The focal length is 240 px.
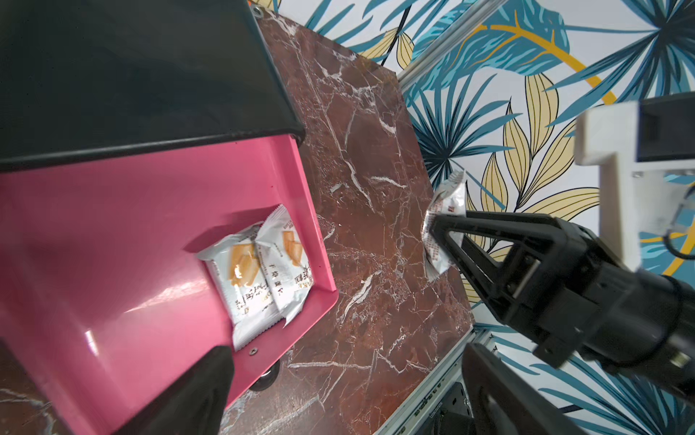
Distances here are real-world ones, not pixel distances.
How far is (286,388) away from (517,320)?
26.9cm

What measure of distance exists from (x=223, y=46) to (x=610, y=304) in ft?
0.869

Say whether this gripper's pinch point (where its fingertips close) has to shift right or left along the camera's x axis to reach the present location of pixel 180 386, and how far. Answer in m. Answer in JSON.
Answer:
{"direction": "left", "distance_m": 0.049}

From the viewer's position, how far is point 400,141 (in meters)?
0.649

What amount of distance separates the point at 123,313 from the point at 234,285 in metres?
0.063

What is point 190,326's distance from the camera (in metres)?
0.173

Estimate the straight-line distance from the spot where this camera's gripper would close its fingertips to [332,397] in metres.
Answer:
0.301

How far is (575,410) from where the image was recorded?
1.803ft

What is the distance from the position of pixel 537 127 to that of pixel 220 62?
0.652 meters

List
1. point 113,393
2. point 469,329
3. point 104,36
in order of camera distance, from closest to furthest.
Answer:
point 104,36, point 113,393, point 469,329

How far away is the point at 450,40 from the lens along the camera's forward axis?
2.154 ft

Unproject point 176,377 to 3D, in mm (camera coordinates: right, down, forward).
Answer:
(-118, 104, 168)

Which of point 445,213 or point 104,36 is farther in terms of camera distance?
point 445,213

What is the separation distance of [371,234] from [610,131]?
36.1 centimetres

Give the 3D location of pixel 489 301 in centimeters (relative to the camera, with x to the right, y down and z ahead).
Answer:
(10.1, 5.5, 17.0)

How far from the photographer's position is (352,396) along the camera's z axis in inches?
13.94

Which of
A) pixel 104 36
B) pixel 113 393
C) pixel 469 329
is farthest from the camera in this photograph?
pixel 469 329

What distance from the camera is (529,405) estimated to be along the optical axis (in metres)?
0.063

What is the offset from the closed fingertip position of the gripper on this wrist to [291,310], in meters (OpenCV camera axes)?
(-0.046, 0.023, 0.109)

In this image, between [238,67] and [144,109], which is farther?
[238,67]

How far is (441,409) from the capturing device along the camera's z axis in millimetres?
458

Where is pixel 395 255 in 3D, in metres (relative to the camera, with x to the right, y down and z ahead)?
(0.102, 0.076, 0.503)

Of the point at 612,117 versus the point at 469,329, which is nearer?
the point at 612,117

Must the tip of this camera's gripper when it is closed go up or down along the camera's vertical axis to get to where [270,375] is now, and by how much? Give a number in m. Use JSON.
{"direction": "down", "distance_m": 0.068}

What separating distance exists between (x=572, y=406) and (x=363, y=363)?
21.82 inches

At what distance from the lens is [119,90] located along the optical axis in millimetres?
117

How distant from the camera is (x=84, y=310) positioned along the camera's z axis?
0.439 feet
